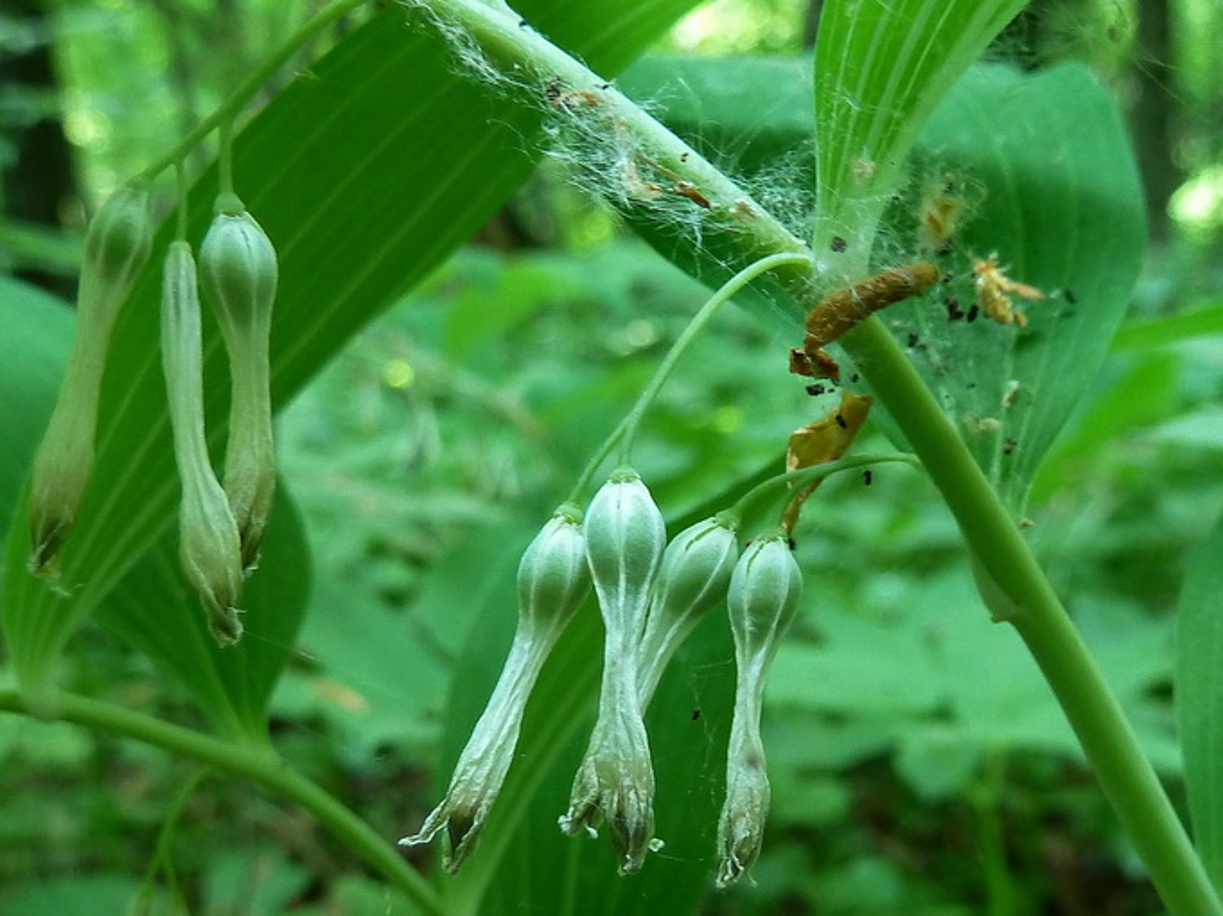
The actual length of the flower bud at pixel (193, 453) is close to 1.8 cm.
